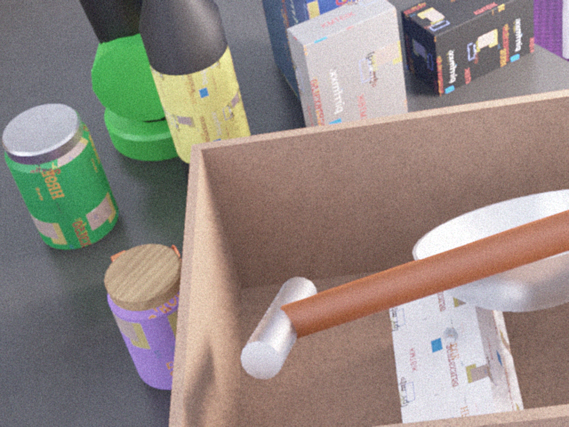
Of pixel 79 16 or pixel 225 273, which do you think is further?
pixel 79 16

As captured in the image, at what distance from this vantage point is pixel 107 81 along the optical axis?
1054mm

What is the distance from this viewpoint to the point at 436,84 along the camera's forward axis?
43.48 inches

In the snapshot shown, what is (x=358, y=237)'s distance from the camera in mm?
909

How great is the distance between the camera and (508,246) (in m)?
0.65

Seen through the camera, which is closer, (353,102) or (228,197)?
(228,197)

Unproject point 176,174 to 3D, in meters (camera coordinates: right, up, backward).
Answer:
(-0.113, 0.040, -1.093)

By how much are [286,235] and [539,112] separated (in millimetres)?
237

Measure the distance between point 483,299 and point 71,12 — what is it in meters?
0.85

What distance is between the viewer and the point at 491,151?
846mm

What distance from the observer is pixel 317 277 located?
943 millimetres

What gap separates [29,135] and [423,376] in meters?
0.44

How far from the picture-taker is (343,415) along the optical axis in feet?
2.73

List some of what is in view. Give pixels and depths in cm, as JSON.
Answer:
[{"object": "hammer", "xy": [395, 288], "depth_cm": 67.8}]

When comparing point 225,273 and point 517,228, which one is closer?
point 517,228

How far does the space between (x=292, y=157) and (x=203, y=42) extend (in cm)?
16.4

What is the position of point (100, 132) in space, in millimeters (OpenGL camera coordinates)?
(-205, 90, -1169)

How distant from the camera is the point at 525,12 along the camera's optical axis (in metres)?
1.10
